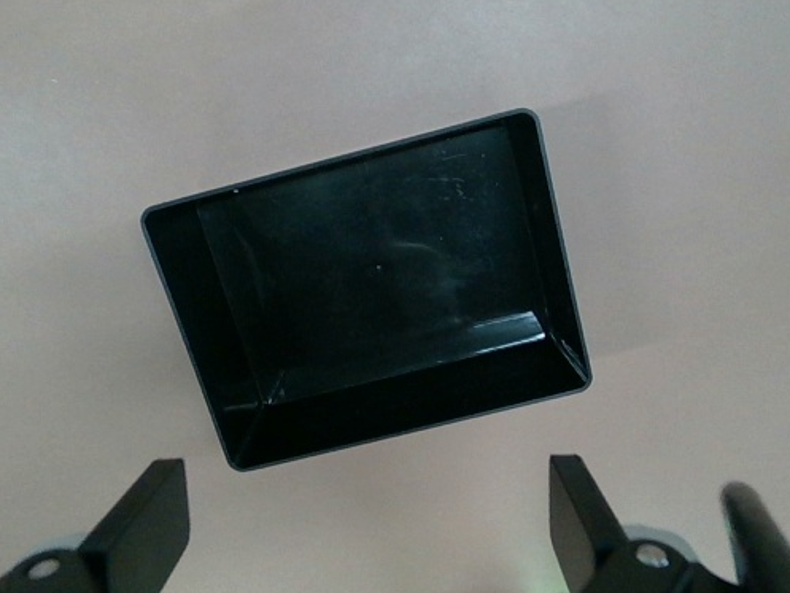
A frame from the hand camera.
**Question:** Within 30 mm, is the end effector aimed at the box @ (372,288)? Yes or no?
**Answer:** no

**Question:** What is the projected distance from the fingertips to the box @ (372,288) along the approach direction, in mm? Number only.
**Answer:** 432

